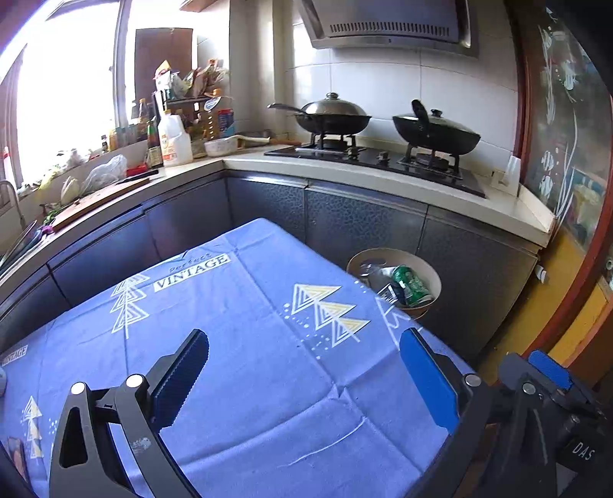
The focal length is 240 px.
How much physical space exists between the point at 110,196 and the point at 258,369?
716 mm

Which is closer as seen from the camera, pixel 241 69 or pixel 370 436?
pixel 370 436

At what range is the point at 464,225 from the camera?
496 mm

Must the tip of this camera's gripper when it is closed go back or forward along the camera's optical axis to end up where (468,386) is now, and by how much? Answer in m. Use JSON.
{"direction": "back", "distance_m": 0.070}

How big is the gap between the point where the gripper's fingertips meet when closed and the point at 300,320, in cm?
22.0

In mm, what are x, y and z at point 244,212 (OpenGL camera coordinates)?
(-239, 211, -934)

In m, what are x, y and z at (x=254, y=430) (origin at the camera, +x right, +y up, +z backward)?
(-0.055, -0.190, -0.215)

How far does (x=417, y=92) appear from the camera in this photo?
73.5 cm

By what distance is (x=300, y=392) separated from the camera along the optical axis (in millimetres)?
256

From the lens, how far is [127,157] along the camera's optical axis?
0.862 metres

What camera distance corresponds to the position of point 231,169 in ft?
2.795

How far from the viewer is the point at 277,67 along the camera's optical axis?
0.934 meters

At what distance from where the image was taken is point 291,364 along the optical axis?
286 mm

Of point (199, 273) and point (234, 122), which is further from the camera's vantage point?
point (234, 122)

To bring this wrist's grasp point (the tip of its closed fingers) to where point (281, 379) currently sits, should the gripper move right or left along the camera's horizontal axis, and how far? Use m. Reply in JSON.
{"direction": "left", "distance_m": 0.026}

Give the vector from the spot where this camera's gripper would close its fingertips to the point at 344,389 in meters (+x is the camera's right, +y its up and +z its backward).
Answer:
(0.052, -0.119, -0.126)

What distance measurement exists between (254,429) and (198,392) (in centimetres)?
8.8

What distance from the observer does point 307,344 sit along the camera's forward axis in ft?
1.018

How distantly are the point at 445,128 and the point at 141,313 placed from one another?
0.852 m

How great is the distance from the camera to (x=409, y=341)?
10.2 centimetres

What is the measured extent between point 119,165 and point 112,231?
486 mm

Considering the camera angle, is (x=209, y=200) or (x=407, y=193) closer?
(x=407, y=193)

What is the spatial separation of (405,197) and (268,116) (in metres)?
0.955

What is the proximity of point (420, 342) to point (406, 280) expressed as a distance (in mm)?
404

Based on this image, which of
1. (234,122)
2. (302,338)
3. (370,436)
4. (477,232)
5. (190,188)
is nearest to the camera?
(370,436)

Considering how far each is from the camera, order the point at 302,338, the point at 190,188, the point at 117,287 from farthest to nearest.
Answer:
the point at 190,188, the point at 117,287, the point at 302,338

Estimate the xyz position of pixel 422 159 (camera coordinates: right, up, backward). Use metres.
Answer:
(0.397, 0.344, -0.656)
